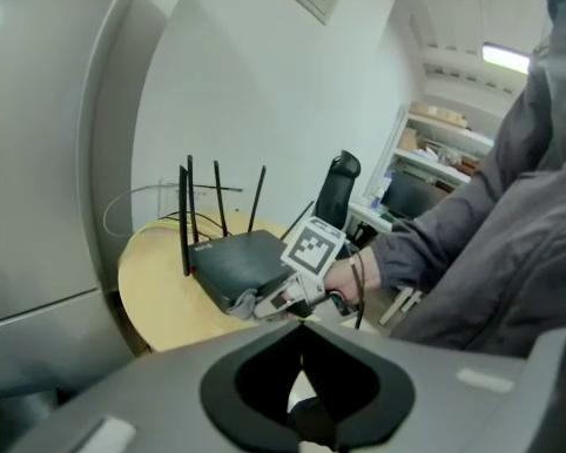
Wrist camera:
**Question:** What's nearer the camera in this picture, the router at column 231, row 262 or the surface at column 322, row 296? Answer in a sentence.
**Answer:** For the router at column 231, row 262 versus the surface at column 322, row 296, closer to the camera is the surface at column 322, row 296.

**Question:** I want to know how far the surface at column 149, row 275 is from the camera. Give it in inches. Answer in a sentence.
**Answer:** In this image, the depth of the surface at column 149, row 275 is roughly 11.7in.

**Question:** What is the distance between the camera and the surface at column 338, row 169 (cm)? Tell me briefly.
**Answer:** The depth of the surface at column 338, row 169 is 114.7cm.

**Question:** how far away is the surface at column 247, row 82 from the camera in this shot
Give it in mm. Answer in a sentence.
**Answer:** The surface at column 247, row 82 appears at a camera distance of 528mm.

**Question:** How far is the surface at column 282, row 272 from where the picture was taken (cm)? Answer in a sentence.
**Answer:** Looking through the camera, the surface at column 282, row 272 is about 36.8cm away.

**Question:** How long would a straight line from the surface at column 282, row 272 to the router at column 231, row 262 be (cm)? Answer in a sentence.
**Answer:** Between the surface at column 282, row 272 and the router at column 231, row 262, the distance is 10.7cm.

